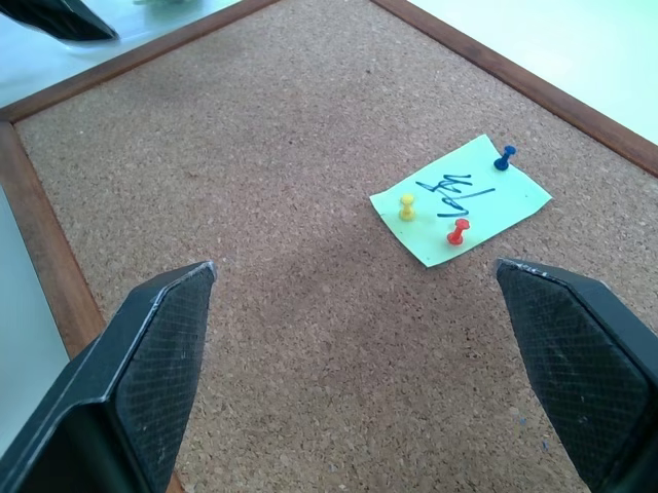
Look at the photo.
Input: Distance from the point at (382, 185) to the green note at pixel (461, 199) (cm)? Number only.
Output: 4.1
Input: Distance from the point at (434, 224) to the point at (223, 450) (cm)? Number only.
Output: 13.9
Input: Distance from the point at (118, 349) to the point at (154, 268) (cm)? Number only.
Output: 14.9
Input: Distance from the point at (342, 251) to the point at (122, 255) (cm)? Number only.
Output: 11.3
